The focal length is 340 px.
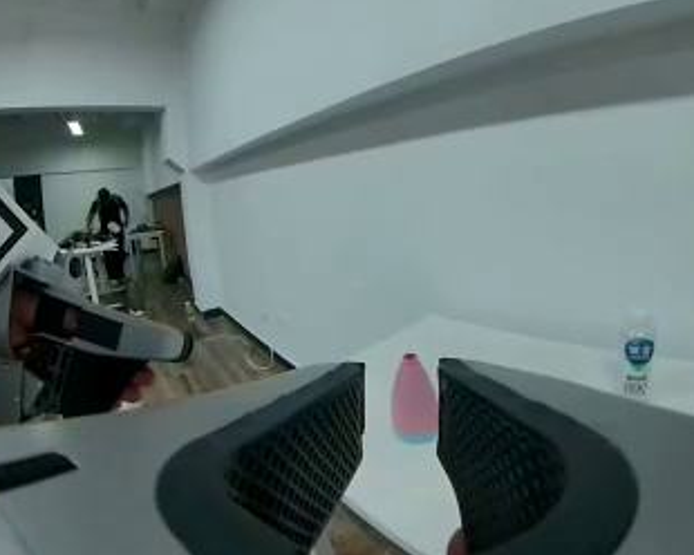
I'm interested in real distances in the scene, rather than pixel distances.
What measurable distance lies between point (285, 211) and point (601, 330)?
1.62 m

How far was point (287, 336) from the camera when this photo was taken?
2.22 m

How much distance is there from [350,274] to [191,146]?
7.982 ft

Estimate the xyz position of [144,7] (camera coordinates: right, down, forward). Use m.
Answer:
(-2.193, -2.575, 2.558)

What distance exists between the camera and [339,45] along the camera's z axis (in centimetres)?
99.8

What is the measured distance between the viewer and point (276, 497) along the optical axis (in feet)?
0.27

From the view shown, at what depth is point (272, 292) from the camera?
2.29 metres

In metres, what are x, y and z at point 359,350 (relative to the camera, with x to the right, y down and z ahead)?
(0.052, 0.330, 1.568)

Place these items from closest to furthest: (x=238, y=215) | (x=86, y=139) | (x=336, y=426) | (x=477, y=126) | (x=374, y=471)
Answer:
(x=336, y=426) < (x=374, y=471) < (x=477, y=126) < (x=238, y=215) < (x=86, y=139)

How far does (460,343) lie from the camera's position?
2.890 feet

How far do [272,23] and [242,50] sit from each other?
16.26 inches

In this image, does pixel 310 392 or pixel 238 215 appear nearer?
pixel 310 392

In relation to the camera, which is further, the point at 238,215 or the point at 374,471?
the point at 238,215

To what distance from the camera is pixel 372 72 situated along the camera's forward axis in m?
0.90

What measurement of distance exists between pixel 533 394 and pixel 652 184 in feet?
2.50

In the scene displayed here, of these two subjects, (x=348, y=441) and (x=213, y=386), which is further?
(x=213, y=386)

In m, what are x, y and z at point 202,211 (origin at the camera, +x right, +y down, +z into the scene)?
(-1.501, -0.634, 3.395)

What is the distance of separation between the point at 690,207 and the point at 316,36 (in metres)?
1.30

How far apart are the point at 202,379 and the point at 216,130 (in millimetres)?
1756

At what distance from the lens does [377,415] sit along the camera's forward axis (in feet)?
2.19

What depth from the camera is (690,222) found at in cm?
48.1

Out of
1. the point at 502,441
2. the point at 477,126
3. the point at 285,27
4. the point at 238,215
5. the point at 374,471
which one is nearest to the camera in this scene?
the point at 502,441

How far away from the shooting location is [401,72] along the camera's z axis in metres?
0.81
